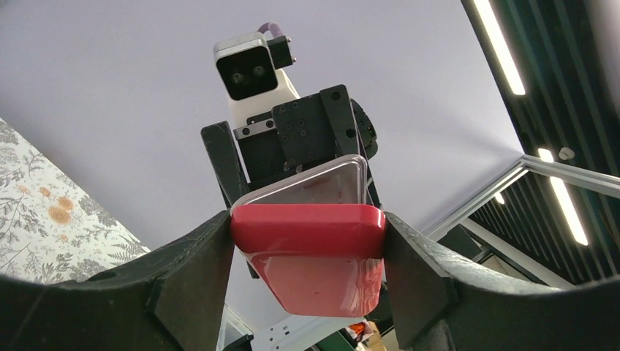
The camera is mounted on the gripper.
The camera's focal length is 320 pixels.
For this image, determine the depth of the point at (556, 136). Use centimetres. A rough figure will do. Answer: Close to 236 centimetres.
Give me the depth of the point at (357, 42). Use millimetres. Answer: It's 732 millimetres away.
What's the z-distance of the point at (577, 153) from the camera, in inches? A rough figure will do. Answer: About 90 inches.
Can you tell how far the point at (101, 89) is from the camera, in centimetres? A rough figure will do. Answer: Around 67 centimetres.
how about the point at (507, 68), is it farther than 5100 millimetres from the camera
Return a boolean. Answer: False
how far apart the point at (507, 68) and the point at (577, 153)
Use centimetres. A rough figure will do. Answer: Just about 81 centimetres.
